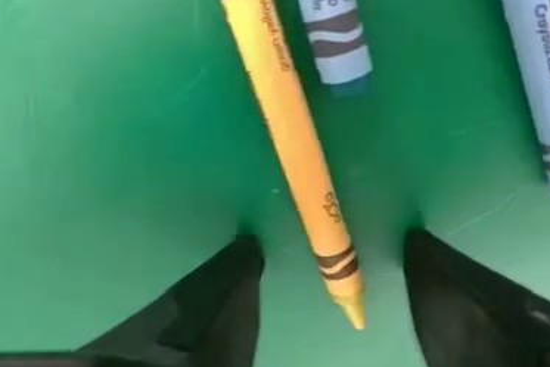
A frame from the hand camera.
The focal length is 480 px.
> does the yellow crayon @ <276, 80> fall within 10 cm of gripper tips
Yes
